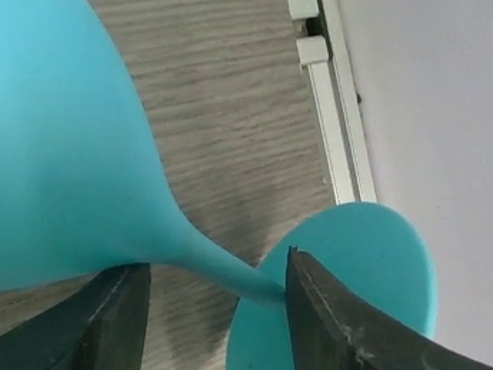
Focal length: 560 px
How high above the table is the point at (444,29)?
about 1.7 cm
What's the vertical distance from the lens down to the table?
about 16.6 cm
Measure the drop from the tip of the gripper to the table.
about 3.3 cm
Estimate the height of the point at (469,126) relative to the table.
about 1.9 cm
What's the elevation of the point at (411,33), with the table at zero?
about 0.0 cm
